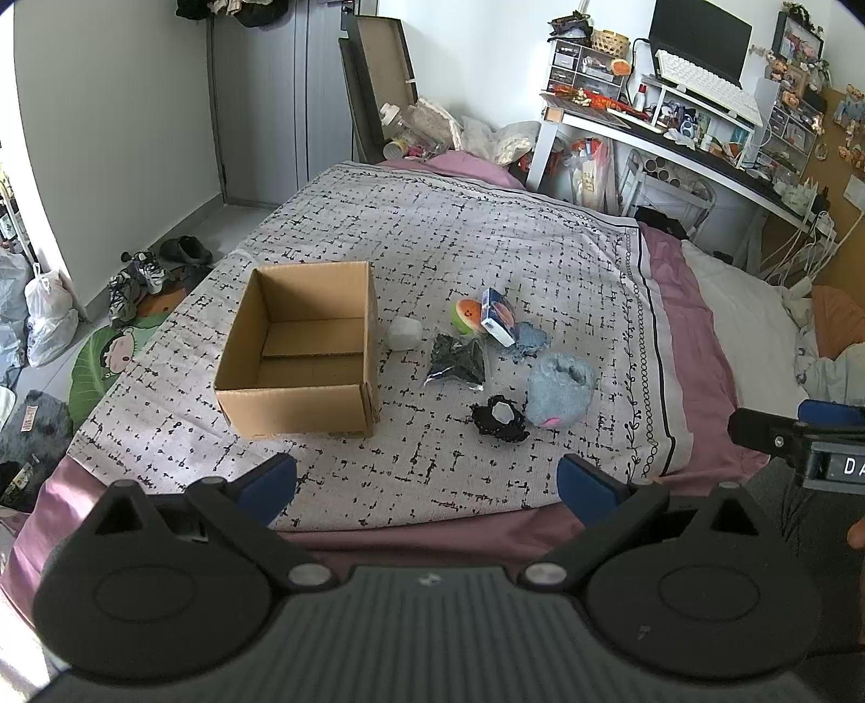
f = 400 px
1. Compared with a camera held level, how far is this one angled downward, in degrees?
47
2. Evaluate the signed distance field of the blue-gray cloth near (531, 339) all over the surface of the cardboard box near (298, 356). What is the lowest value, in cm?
16.6
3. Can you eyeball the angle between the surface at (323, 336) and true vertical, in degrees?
87
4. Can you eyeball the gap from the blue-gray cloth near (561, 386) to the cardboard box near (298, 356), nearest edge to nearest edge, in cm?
15.7
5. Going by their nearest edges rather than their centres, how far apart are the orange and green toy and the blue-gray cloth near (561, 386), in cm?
10.4
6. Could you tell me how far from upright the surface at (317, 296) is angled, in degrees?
4
